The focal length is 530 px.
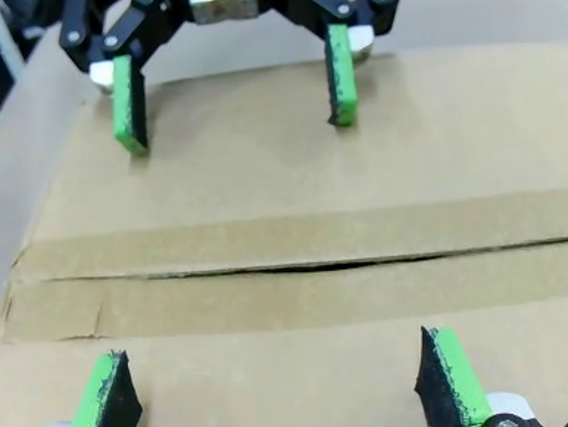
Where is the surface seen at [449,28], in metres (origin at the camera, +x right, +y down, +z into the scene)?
(0.153, -0.169, 0.458)

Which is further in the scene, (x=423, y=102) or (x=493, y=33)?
(x=493, y=33)

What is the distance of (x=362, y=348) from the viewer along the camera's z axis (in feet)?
0.487

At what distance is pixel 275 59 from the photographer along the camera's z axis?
0.458 metres

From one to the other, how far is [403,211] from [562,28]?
38.8 cm

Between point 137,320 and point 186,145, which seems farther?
point 186,145

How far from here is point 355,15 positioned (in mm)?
212

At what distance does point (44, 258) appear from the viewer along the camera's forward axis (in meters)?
0.185

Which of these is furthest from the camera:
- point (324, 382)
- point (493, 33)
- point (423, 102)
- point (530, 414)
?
point (493, 33)

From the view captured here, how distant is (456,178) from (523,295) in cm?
5.1

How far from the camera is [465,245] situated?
0.166m

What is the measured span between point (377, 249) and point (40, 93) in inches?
16.99

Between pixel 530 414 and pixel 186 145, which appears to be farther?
pixel 186 145

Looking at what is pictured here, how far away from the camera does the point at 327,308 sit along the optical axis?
15.9 cm

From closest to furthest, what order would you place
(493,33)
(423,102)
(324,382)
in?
(324,382)
(423,102)
(493,33)

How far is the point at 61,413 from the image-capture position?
14.3cm

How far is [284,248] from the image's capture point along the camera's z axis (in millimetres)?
176

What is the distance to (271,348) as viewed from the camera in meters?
0.152

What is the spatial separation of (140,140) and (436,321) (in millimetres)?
131

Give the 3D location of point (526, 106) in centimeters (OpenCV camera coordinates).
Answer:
(10.1, -4.5, 20.6)

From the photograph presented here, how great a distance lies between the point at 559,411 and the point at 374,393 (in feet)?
0.171

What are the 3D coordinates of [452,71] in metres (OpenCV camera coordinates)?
(0.075, -0.063, 0.226)

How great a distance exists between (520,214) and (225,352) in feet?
0.351
